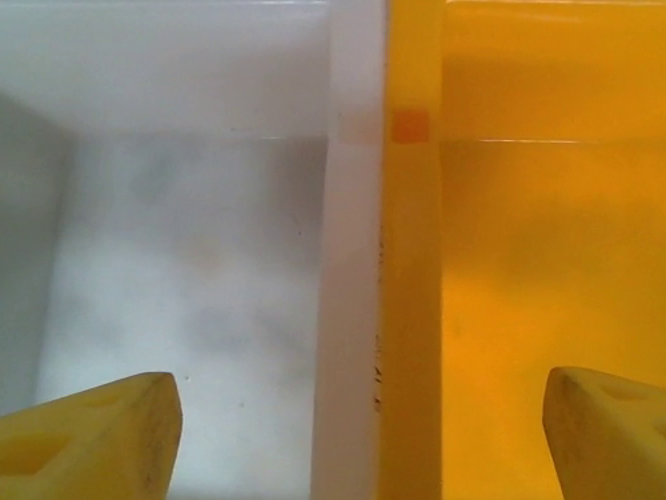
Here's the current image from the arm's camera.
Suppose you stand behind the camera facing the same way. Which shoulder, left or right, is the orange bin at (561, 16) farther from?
Left.
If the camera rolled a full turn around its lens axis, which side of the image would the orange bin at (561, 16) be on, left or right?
Right.
